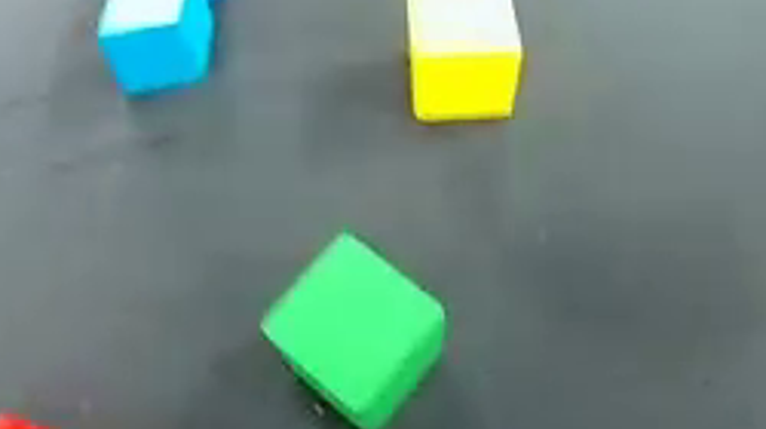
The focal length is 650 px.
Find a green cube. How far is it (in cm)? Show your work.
Location: (356, 329)
Endpoints: (312, 384), (407, 276)
Size in the image = √((407 - 312)² + (384 - 276)²) = 144 px
Physical size ≈ 3.2 cm
Depth = focal length · physical size / size in the image = 650 · 3.2 / 144 = 14.4 cm
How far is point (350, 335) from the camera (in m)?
0.139
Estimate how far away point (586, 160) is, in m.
0.194
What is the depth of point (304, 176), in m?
0.186
